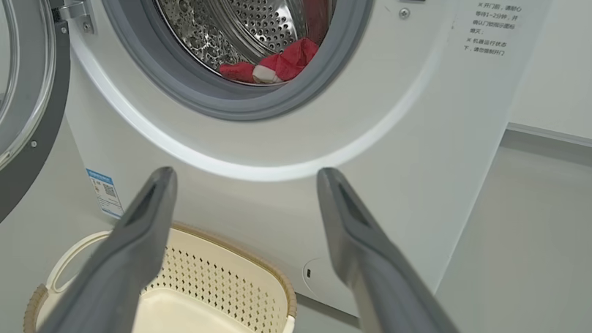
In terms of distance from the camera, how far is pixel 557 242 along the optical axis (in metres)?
0.73

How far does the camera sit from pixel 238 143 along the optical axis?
44.9 cm

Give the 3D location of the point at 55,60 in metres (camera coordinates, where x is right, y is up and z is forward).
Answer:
(-0.285, 0.128, 0.390)

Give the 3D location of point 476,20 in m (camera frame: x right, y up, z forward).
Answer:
(0.130, 0.107, 0.290)

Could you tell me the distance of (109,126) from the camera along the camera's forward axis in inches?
19.12

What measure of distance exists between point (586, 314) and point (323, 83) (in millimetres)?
574

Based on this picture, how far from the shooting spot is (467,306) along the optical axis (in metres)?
0.60

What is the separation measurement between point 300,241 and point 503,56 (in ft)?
0.98

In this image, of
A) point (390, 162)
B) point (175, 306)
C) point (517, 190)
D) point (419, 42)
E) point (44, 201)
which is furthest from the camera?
point (517, 190)

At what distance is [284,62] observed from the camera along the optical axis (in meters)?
0.47

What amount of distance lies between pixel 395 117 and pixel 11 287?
2.110 feet

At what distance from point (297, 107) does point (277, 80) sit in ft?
0.31

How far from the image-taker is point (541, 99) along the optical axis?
875 mm

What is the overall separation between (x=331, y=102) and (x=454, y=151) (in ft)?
0.40

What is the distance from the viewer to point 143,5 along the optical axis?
1.457ft

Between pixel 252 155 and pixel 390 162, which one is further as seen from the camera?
pixel 252 155

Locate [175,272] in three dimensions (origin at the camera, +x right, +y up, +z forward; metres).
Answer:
(-0.187, -0.165, 0.535)

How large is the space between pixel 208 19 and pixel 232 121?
0.38m

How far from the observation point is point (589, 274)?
67.9cm

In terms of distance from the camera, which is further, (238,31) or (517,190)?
(517,190)

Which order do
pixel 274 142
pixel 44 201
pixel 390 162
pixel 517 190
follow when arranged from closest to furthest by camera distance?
pixel 390 162 → pixel 274 142 → pixel 44 201 → pixel 517 190

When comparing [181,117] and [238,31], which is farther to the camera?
[238,31]

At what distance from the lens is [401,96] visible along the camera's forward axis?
1.156 ft
